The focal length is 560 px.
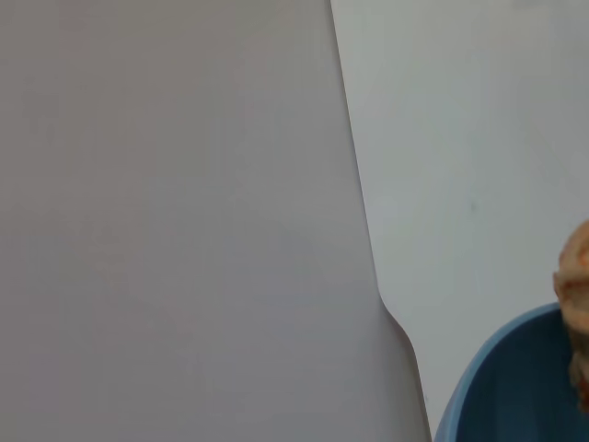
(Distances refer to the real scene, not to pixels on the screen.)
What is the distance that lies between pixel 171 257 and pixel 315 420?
14.0cm

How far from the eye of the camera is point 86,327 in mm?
296

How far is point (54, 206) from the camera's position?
0.31 metres

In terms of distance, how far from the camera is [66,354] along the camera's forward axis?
0.932ft

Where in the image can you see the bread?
(579, 295)

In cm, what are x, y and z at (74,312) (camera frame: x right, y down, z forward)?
(-11.2, 4.7, 29.5)

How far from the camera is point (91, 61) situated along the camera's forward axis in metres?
0.37

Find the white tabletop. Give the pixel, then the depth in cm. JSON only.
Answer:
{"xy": [442, 138], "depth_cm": 44.0}

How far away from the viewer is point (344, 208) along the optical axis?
1.554 feet

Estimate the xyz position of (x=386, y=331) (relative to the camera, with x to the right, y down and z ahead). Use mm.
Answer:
(78, 85, 443)

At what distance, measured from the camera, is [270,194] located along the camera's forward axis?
0.42m

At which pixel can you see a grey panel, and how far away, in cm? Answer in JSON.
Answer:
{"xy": [167, 222], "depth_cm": 35.3}

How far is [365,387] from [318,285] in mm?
79

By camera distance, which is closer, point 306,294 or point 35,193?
point 35,193

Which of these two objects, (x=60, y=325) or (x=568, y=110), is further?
(x=568, y=110)

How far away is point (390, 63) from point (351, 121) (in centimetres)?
6.2

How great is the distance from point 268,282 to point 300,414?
3.49 inches

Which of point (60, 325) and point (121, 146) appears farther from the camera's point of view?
point (121, 146)

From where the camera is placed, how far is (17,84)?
32.8cm

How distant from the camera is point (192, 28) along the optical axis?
1.451 ft
